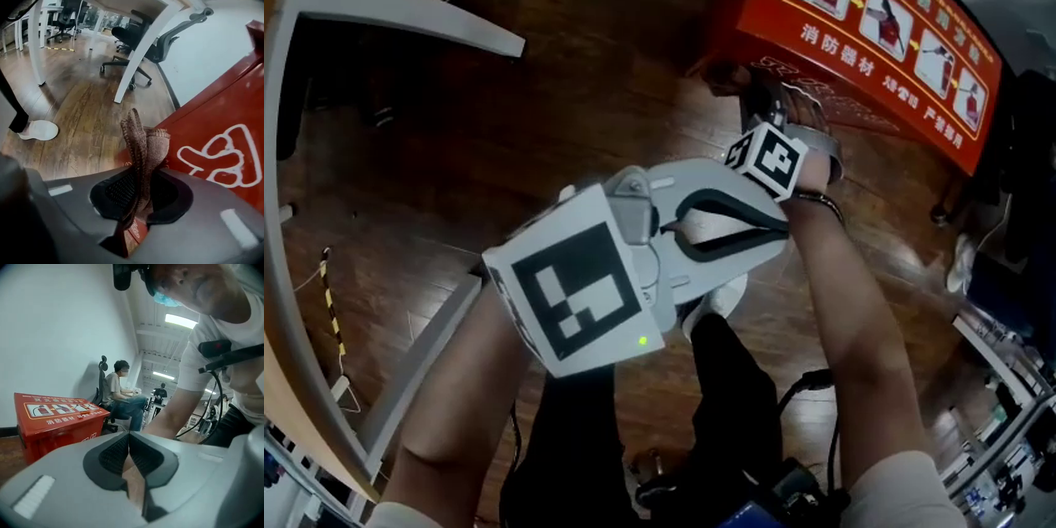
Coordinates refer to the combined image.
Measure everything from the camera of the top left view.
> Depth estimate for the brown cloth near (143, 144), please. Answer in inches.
3.7
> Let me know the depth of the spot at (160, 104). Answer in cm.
78.2
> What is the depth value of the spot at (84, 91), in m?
0.485
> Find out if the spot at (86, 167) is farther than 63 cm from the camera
no
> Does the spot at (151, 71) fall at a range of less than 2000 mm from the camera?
yes
